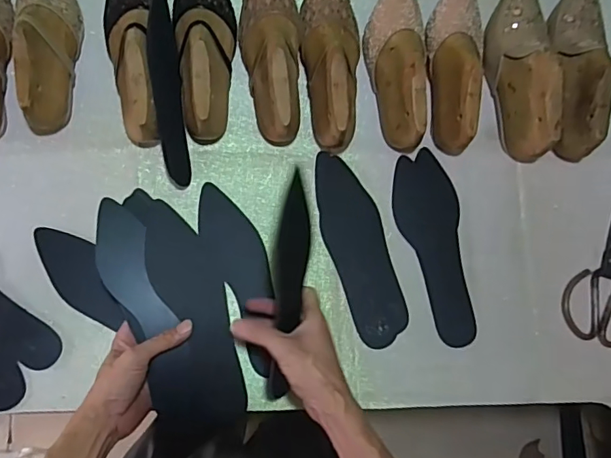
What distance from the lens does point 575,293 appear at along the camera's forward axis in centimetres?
74.5

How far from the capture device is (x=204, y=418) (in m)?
0.587

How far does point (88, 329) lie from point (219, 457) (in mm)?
226

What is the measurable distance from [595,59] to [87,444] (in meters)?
0.783

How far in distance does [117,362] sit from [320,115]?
15.51 inches

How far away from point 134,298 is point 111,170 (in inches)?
7.75

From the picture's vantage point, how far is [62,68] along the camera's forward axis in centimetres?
62.4

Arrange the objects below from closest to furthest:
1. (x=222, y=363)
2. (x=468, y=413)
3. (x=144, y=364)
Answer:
(x=144, y=364), (x=222, y=363), (x=468, y=413)

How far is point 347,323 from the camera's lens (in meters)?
0.689

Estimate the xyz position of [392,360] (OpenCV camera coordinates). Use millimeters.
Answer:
(112, 172, 683)

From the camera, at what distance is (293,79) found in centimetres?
67.0

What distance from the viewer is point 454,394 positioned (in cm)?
69.3

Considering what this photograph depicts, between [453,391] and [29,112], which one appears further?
[453,391]

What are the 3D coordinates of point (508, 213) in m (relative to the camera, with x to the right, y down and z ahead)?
(0.294, -0.023, 0.761)

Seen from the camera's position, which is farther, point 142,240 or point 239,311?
point 239,311

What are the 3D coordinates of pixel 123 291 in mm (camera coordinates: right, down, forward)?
(-209, 71, 569)

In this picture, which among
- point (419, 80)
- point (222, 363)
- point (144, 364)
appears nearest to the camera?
point (144, 364)

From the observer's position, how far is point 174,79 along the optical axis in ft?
2.181

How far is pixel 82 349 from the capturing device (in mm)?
626

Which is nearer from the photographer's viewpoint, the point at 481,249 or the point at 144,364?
the point at 144,364

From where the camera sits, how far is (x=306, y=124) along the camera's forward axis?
71.8 centimetres

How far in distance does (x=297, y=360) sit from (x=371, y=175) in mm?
310

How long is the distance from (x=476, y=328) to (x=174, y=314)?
1.322ft
